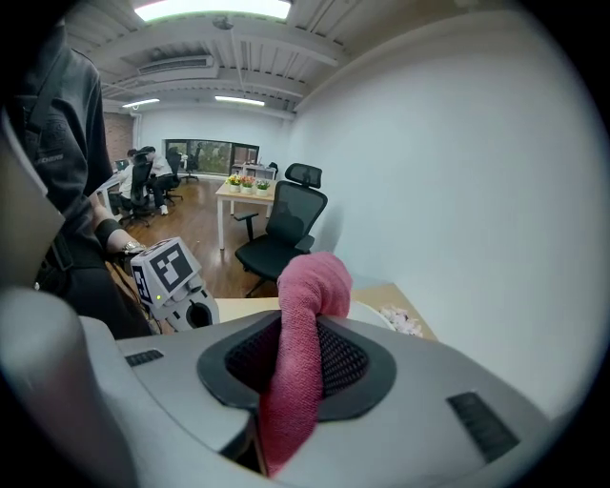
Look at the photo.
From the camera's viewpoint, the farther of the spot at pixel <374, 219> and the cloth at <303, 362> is the spot at pixel <374, 219>.
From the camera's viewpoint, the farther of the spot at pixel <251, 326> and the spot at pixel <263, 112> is the spot at pixel <263, 112>.
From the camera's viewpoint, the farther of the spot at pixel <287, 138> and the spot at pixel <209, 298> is the spot at pixel <287, 138>.
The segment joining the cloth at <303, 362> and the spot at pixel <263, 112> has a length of 205.4 inches.
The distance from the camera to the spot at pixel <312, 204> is 49.8 inches.
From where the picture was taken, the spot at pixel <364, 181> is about 45.0 inches away.
